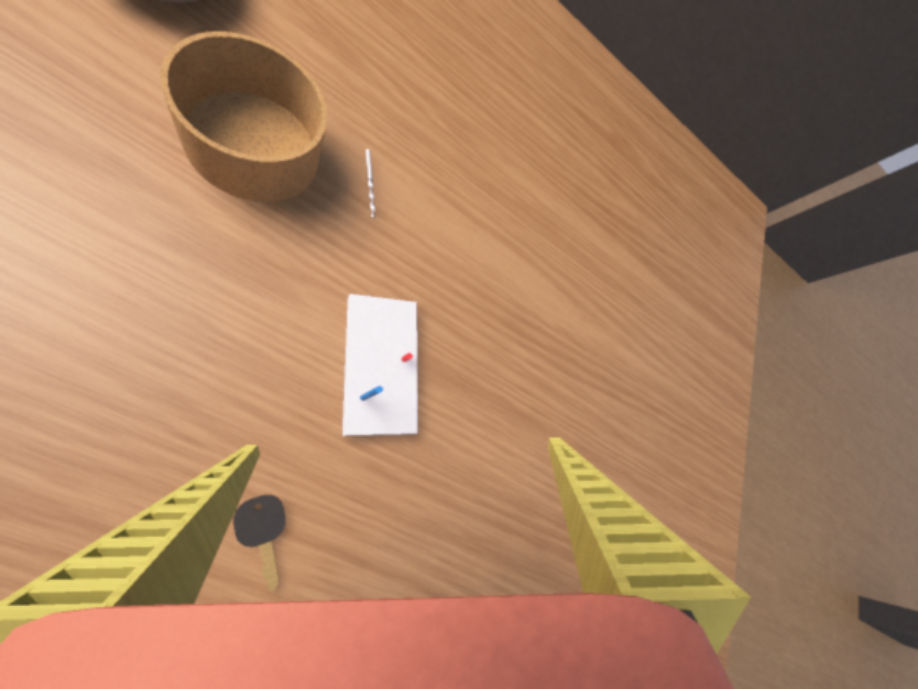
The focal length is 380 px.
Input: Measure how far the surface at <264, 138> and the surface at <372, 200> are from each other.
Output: roughly 8.3 centimetres
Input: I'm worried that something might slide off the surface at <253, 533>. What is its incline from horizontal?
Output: roughly 0 degrees
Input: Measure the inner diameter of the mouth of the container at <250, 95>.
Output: roughly 8.3 centimetres
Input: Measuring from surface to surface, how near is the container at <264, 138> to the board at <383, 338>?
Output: roughly 8.3 centimetres
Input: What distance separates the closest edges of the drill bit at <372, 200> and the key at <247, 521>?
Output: roughly 20.7 centimetres
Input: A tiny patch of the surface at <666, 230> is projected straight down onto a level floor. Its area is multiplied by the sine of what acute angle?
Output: roughly 90 degrees
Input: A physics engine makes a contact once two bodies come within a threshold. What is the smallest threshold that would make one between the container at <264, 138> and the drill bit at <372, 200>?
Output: roughly 3.7 centimetres
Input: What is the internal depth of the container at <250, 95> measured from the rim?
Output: roughly 4.1 centimetres
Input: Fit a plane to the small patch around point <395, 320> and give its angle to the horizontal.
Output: roughly 0 degrees
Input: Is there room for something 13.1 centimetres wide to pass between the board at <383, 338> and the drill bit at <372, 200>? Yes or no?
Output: no
